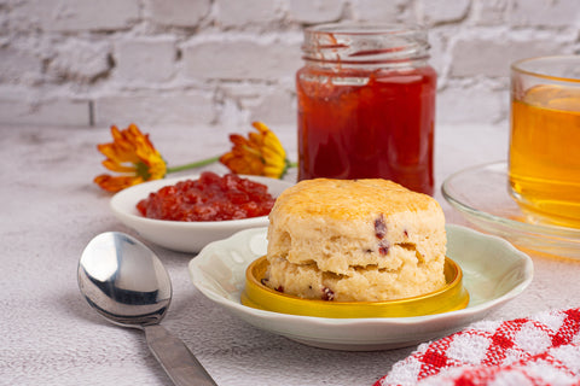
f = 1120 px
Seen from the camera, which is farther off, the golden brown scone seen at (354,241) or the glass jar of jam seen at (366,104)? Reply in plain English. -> As for the golden brown scone seen at (354,241) and the glass jar of jam seen at (366,104), the farther away is the glass jar of jam.
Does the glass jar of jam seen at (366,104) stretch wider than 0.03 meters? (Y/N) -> Y.
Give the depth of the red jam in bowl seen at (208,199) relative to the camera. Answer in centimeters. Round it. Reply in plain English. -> The camera is separated from the red jam in bowl seen at (208,199) by 54 centimeters.
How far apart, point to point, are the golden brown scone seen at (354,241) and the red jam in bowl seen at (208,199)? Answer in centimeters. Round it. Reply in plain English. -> The direct distance between the golden brown scone seen at (354,241) and the red jam in bowl seen at (208,199) works out to 14 centimeters.
